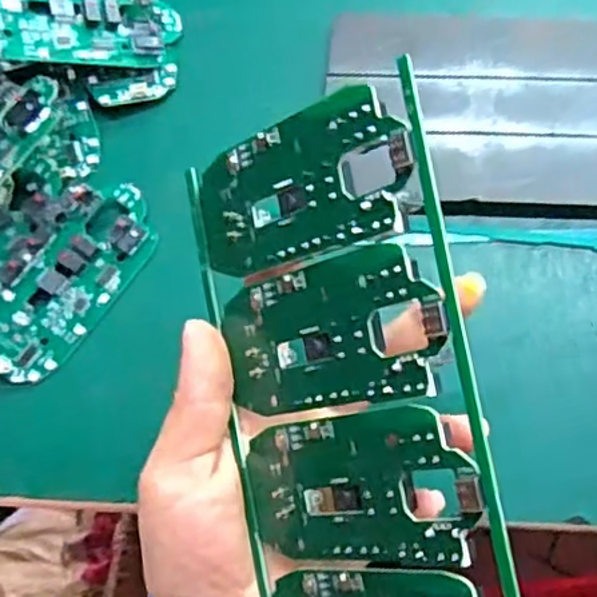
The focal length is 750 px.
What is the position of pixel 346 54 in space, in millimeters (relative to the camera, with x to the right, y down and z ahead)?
(25, -120, 368)

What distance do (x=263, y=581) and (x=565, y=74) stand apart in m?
0.259

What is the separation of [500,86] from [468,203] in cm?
6.1

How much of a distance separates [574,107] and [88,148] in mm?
234

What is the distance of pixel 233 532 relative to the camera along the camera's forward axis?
0.869 feet

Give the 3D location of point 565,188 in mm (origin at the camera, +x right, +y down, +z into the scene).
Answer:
(123, -51, 328)

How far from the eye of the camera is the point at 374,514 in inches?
8.89

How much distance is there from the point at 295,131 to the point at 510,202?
13.4 cm

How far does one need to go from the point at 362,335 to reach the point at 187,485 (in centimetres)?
8.2

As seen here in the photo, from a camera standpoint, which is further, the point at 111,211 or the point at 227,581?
the point at 111,211

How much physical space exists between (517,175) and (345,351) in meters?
0.152

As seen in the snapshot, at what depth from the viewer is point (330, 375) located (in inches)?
9.35

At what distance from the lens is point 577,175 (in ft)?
1.077

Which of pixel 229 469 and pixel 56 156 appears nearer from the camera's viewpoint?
pixel 229 469

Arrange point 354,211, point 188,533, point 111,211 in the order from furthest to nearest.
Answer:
point 111,211 > point 188,533 > point 354,211

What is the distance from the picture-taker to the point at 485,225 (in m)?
0.337

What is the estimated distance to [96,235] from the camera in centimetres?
37.0

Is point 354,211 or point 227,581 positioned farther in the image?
point 227,581

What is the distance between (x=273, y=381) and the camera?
10.16 inches

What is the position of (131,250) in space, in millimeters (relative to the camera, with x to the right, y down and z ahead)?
(-73, -22, 363)

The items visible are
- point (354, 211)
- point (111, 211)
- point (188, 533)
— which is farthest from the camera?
point (111, 211)

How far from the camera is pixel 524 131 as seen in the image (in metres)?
0.337

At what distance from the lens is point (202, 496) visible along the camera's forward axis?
0.260m
